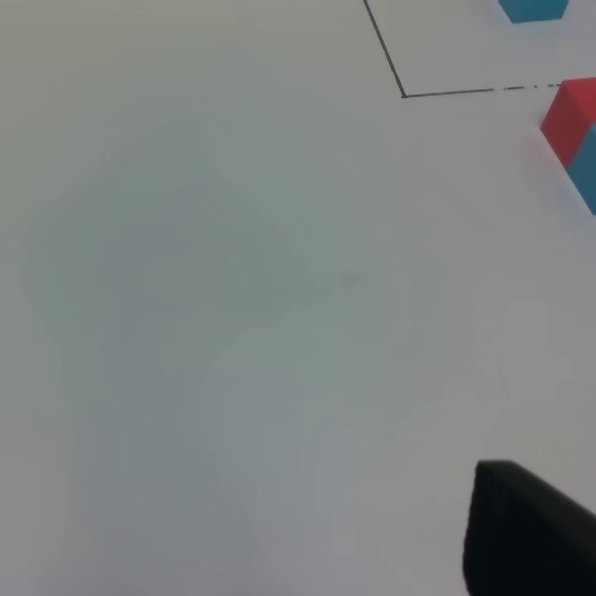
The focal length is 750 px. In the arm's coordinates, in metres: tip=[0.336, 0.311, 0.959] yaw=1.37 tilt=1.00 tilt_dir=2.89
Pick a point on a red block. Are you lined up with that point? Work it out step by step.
Red block: at (571, 118)
Going straight down, the gripper lands: below the image
Offset right in the image ≈ 0.238 m
Offset up in the image ≈ 0.307 m
Image right, in the arm's axes = (cos(yaw), sin(yaw)) = (cos(1.37), sin(1.37)) = (0.199, 0.980)
Image up, in the arm's axes = (-sin(yaw), cos(yaw)) = (-0.980, 0.199)
Move = offset right × image right + offset up × image up = 0.238 × (0.199, 0.980) + 0.307 × (-0.980, 0.199) = (-0.253, 0.294) m
New position = tip + move = (0.336, 0.311) + (-0.253, 0.294) = (0.083, 0.605) m
Length of the move = √((-0.253)² + 0.294²) = 0.388 m
Lined up (within 0.02 m)? 0.388 ≥ 0.02, so no
